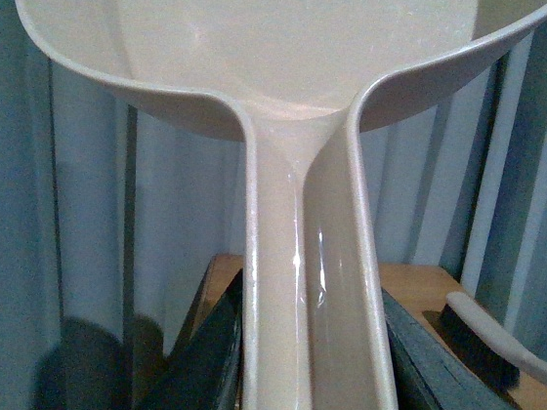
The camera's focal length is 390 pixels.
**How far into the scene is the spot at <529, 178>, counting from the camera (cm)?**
~70.8 centimeters.

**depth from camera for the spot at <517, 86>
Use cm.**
~69.7 centimeters.

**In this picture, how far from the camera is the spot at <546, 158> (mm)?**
~689 millimeters.

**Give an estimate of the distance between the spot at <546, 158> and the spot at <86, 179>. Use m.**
~0.799 meters.

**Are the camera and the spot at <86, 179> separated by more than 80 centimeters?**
No.

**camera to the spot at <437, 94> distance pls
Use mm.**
~109 millimeters.

